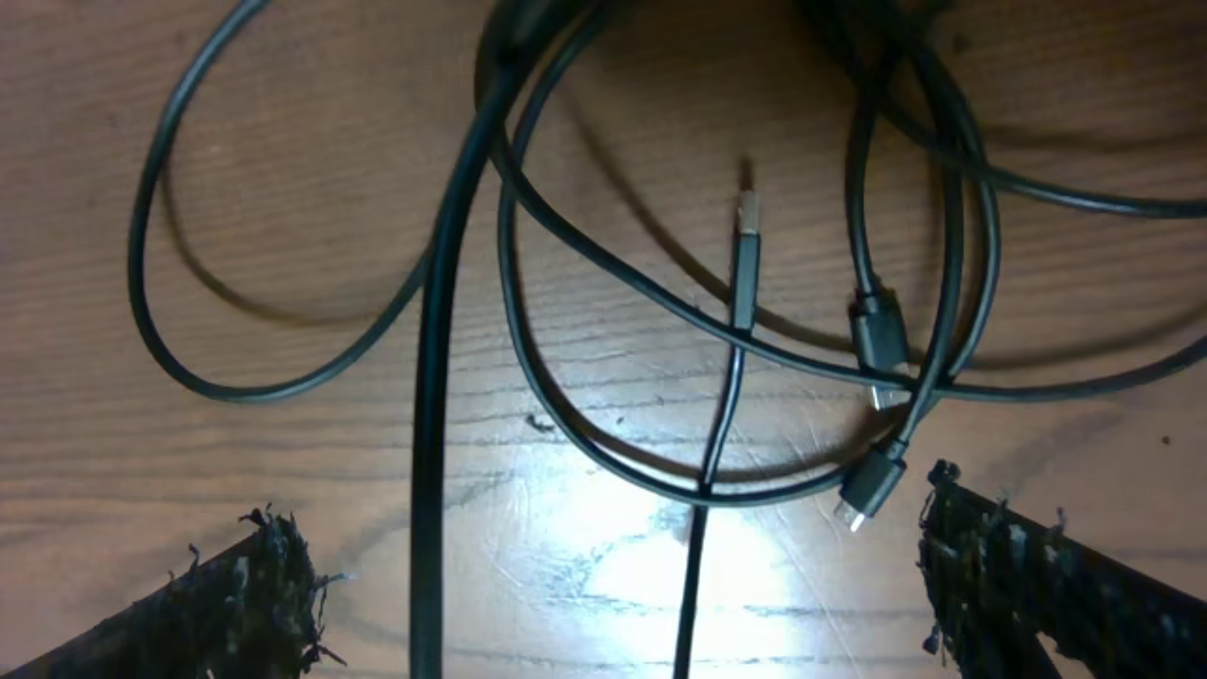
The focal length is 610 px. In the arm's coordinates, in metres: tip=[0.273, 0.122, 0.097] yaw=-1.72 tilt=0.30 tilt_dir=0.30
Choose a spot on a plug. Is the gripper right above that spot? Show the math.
Plug: pixel (870, 483)
Where the gripper would land: (642, 389)
Error right in the picture ≈ 0.070 m
Error up in the picture ≈ -0.023 m
Picture right, in the arm's axes = (cos(yaw), sin(yaw)) = (cos(-1.72), sin(-1.72)) = (-0.149, -0.989)
Picture up, in the arm's axes = (-sin(yaw), cos(yaw)) = (0.989, -0.149)
Move = error right × picture right + error up × picture up = 0.070 × (-0.149, -0.989) + (-0.023) × (0.989, -0.149) = (-0.033, -0.066) m
Goal = tip + move = (0.273, 0.122) + (-0.033, -0.066) = (0.240, 0.056) m
Length of the move = √((-0.033)² + (-0.066)²) = 0.074 m
Lined up (within 0.02 m)? 0.074 ≥ 0.02, so no
